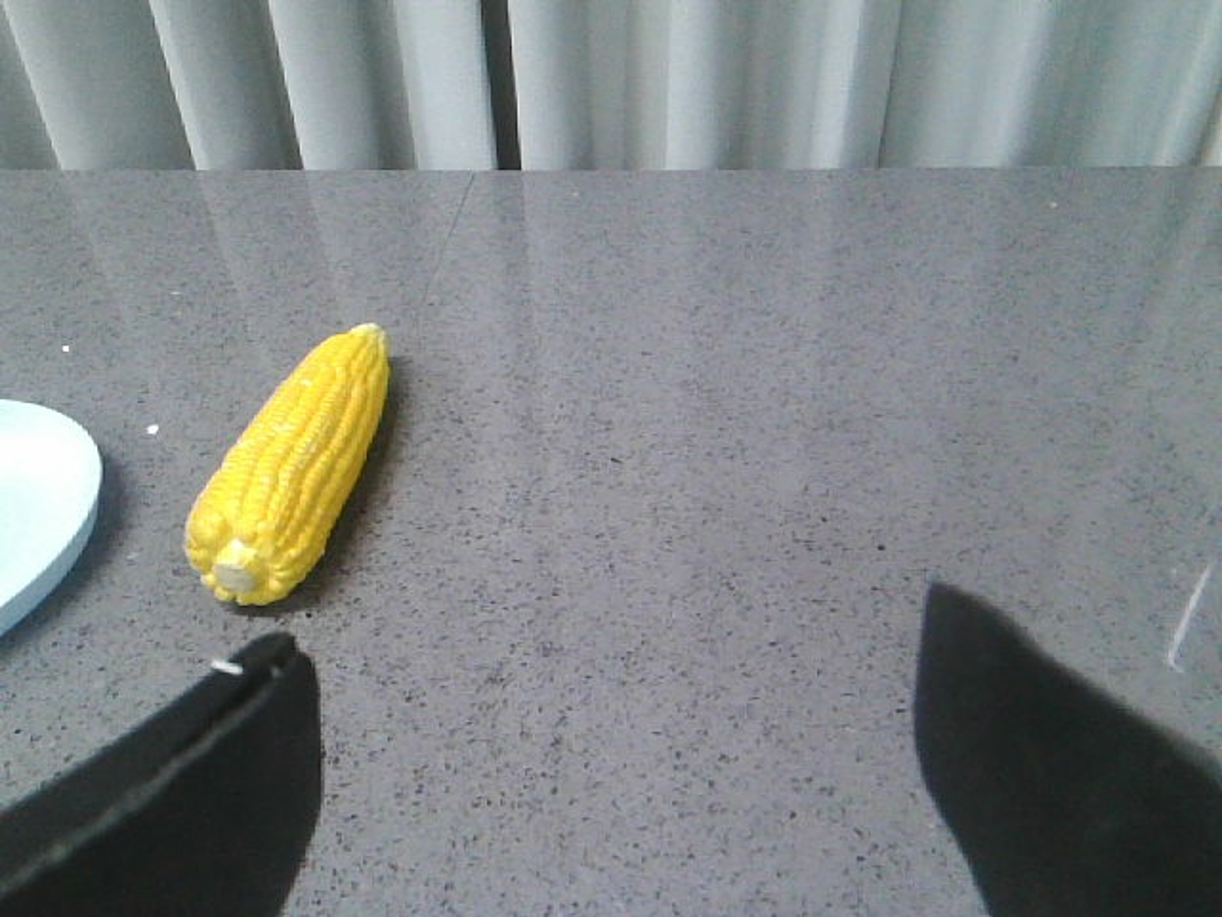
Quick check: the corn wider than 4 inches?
No
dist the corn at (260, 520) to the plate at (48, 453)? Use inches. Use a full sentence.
The vector from the corn at (260, 520) to the plate at (48, 453) has a length of 6.1 inches.
